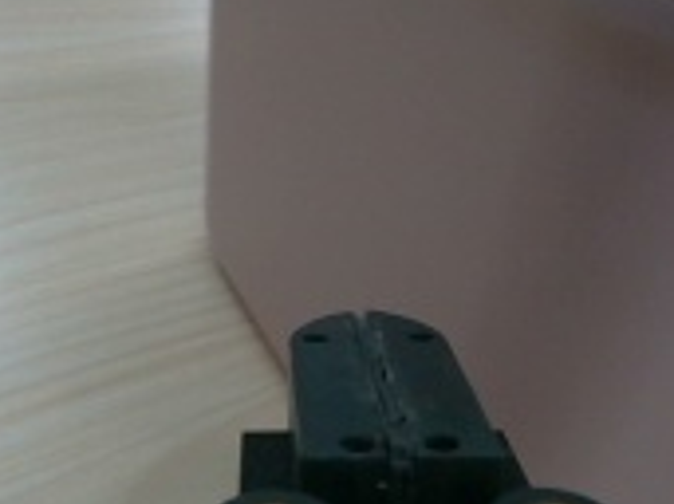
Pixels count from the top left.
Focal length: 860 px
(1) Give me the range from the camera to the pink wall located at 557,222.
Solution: Close to 12.7 cm.
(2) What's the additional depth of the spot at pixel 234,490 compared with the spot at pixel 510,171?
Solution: It's 7.5 cm farther away.
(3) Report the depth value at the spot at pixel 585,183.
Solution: That's 12.2 cm.
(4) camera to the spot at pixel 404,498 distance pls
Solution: I'd say 7.8 cm.
